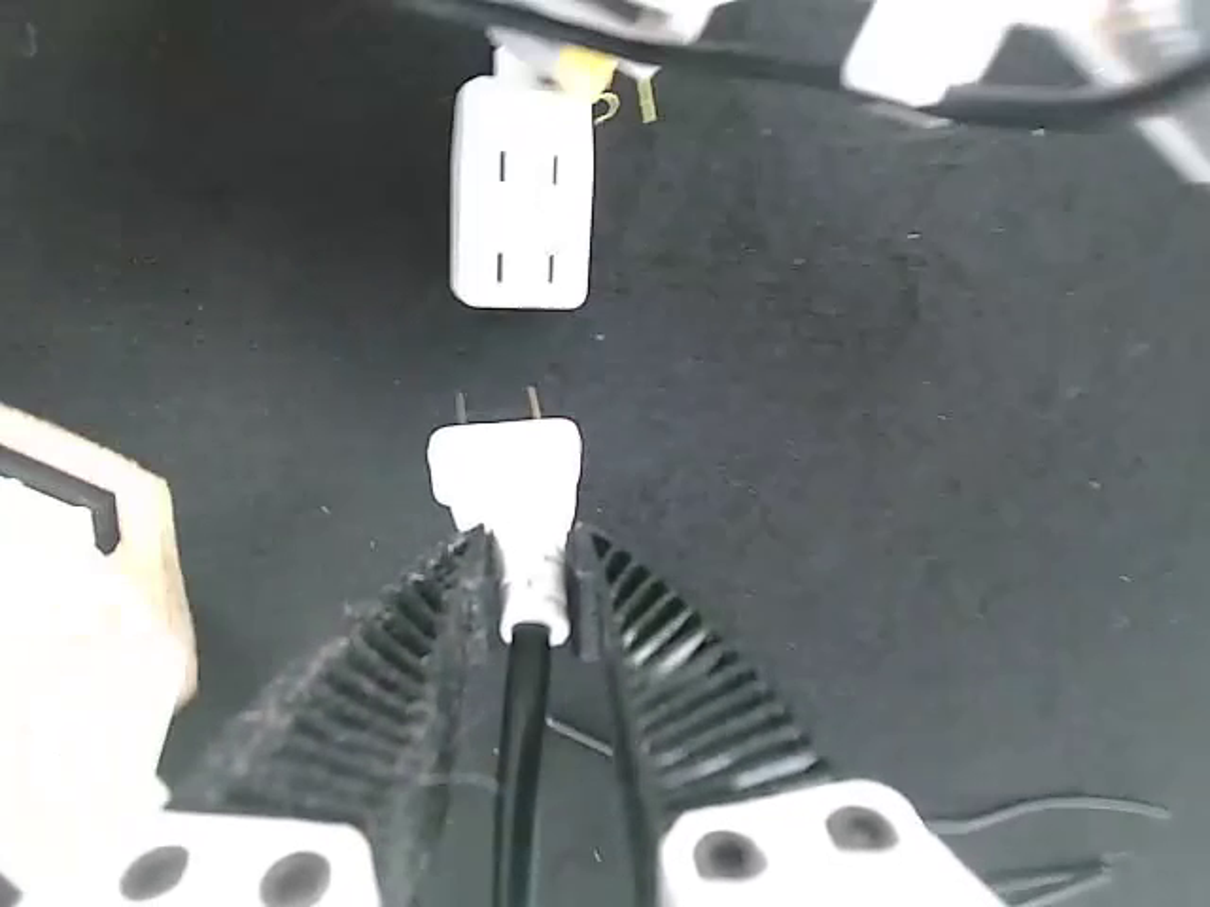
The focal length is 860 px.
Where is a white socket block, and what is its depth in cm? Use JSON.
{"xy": [520, 216], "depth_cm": 18.7}
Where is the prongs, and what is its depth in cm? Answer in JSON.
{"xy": [535, 403], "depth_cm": 22.2}
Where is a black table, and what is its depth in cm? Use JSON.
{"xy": [946, 475], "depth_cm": 27.0}
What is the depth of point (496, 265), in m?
0.188
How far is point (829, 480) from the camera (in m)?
0.258
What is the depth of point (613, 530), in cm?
24.2
